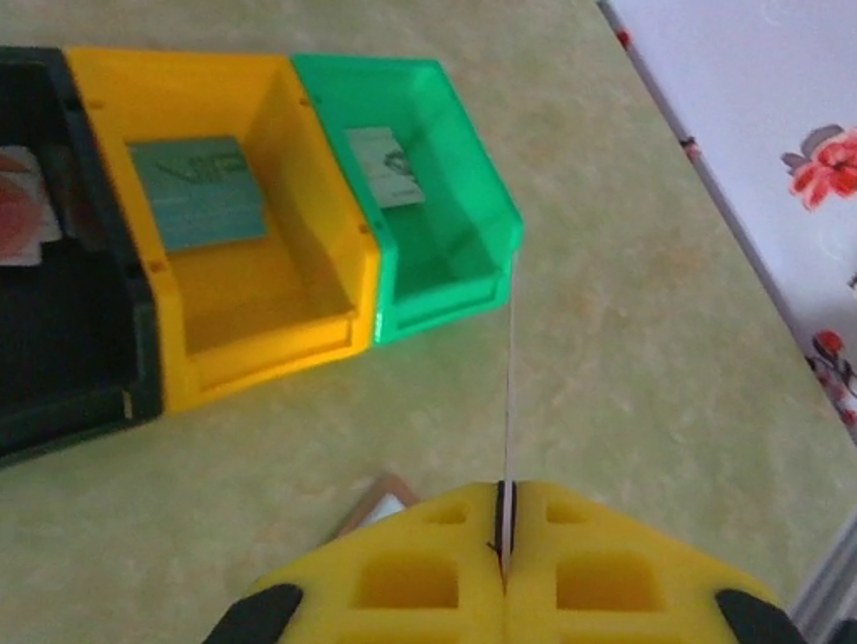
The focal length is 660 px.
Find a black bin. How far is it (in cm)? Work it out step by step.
Position in the image: (62, 372)
Opposite edges: (63, 60), (63, 444)
Size in the image = 444 − 60 = 384 px
Physical size ≈ 18.0 cm
Distance from the camera = focal length × physical size ÷ size in the image = 660 × 18.0 ÷ 384 = 30.9 cm
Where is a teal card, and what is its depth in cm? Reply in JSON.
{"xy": [200, 186], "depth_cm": 39.9}
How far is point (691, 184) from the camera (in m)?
0.79
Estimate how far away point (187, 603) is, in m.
0.31
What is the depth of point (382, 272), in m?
0.38
